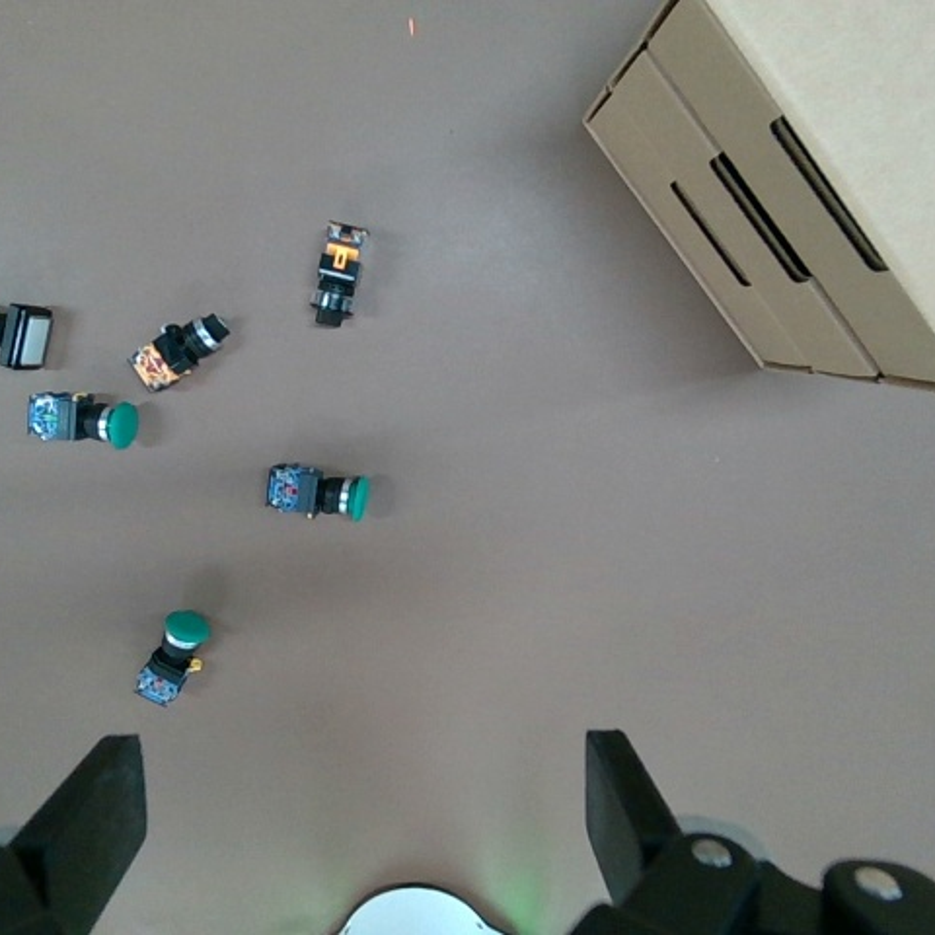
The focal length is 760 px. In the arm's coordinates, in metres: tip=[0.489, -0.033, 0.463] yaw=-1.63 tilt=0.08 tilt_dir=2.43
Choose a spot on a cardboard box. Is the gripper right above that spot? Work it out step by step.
Cardboard box: pixel (824, 154)
Going straight down, the gripper lands at: (424, 441)
Gap right in the picture ~ 0.191 m
Gap up in the picture ~ 0.165 m
Picture right, in the arm's axes = (cos(yaw), sin(yaw)) = (cos(-1.63), sin(-1.63)) = (-0.059, -0.998)
Picture up, in the arm's axes = (-sin(yaw), cos(yaw)) = (0.998, -0.059)
Move = gap right * picture right + gap up * picture up = 0.191 * (-0.059, -0.998) + 0.165 * (0.998, -0.059) = (0.153, -0.200) m
Target = tip + move = (0.489, -0.033) + (0.153, -0.200) = (0.642, -0.233) m
Distance to move = sqrt(0.153**2 + (-0.200)**2) = 0.252 m
Lined up (within 0.02 m)? 0.252 >= 0.02, so no
